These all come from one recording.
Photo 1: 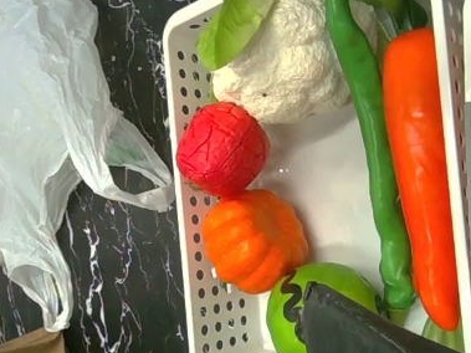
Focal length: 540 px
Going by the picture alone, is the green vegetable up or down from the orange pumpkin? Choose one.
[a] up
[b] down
a
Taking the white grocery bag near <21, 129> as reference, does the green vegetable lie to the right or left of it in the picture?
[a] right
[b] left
a
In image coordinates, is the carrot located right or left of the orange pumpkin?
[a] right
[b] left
a
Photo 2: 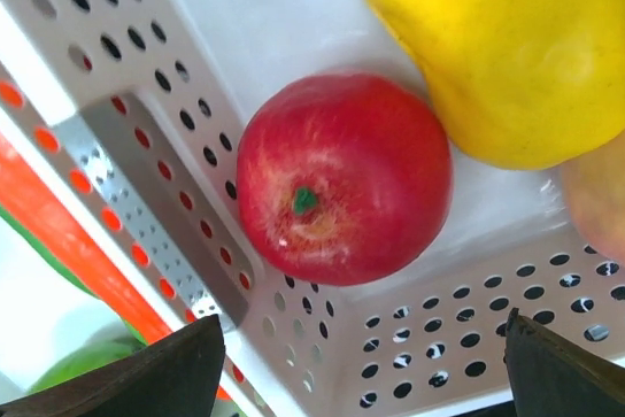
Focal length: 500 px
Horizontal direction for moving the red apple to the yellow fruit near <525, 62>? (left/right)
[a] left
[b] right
b
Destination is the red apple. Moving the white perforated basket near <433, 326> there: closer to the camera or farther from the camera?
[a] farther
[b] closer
b
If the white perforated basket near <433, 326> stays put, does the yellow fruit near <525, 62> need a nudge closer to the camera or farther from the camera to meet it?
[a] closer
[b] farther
b
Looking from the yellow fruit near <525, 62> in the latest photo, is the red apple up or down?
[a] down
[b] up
a
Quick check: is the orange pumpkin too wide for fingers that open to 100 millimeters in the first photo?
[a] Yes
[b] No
b
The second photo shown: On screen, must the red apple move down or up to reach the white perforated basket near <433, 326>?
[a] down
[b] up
a
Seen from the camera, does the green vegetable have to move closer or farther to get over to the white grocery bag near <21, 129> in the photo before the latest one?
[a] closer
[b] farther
b
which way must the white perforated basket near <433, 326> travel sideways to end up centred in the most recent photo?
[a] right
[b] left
b
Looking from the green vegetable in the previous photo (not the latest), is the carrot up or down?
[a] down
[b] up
a
